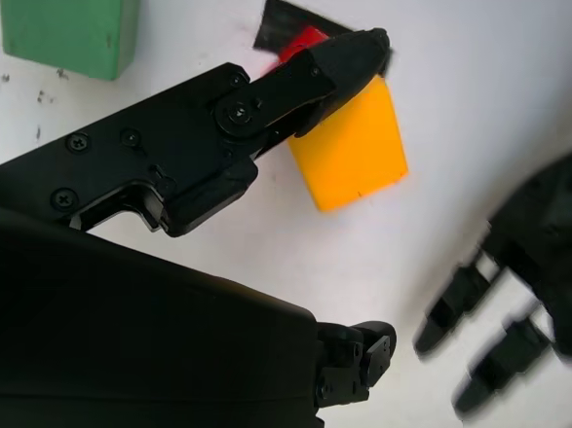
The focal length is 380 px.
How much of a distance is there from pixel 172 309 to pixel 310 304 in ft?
1.064

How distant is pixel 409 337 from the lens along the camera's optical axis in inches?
17.23

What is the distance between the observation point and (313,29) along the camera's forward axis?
0.215m

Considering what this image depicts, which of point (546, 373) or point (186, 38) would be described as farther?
point (546, 373)

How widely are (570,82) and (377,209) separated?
0.165 meters

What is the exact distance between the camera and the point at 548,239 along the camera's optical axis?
0.187 meters

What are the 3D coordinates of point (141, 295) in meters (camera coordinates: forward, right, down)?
(0.059, -0.022, 0.013)

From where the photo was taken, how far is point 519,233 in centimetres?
20.5

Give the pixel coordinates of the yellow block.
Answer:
[349, 144]

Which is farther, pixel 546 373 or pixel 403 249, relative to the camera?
pixel 546 373

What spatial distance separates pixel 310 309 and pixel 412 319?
0.123m

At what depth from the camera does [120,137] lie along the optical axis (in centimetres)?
7.6

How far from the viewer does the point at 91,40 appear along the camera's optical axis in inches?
6.66

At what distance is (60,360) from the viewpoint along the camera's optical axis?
50 mm

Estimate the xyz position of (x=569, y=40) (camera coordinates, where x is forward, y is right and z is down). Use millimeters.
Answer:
(259, 192, -118)

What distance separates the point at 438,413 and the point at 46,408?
65.2cm

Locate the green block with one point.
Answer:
(66,23)

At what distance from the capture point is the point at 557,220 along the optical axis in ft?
0.602

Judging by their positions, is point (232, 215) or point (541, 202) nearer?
point (541, 202)
